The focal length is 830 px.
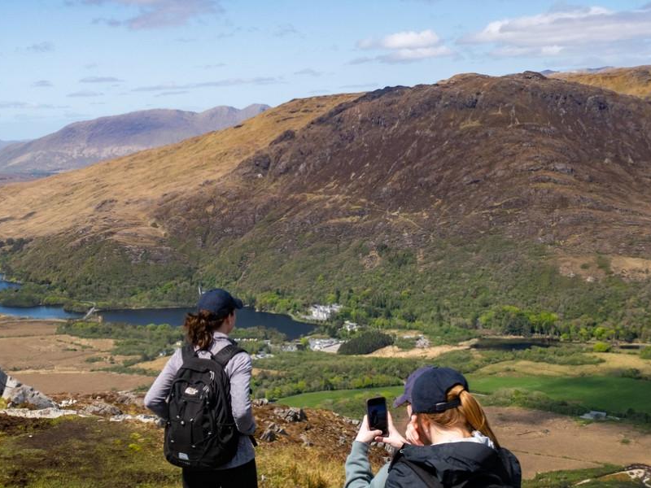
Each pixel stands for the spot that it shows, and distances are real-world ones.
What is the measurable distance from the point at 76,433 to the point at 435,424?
44.7 feet

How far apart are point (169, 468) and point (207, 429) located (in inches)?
314

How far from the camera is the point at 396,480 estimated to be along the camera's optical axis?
6.86 m

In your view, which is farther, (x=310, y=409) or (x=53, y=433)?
(x=310, y=409)

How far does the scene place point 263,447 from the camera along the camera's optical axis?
1942 cm

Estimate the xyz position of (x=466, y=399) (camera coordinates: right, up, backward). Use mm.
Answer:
(1178, -1303, -6924)

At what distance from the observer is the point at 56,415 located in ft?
66.8

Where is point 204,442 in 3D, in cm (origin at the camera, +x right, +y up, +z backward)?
(-134, -219, -908)

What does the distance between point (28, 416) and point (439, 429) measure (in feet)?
50.9

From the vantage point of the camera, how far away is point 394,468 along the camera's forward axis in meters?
6.94

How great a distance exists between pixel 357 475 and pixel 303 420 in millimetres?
16857

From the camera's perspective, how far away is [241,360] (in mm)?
9142

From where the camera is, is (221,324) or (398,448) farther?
(221,324)

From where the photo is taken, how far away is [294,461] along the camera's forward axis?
1732 cm

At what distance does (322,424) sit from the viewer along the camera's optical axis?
24.3m

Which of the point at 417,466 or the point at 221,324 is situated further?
the point at 221,324

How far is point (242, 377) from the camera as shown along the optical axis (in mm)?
9111

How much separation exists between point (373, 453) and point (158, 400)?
40.7 feet

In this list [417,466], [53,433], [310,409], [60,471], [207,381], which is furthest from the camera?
[310,409]

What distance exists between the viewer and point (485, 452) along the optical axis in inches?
265

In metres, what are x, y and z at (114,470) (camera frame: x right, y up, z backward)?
(-4.11, -4.41, -15.94)

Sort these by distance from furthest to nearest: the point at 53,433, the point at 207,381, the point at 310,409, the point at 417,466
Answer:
the point at 310,409 → the point at 53,433 → the point at 207,381 → the point at 417,466

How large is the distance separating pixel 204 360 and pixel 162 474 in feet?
25.4
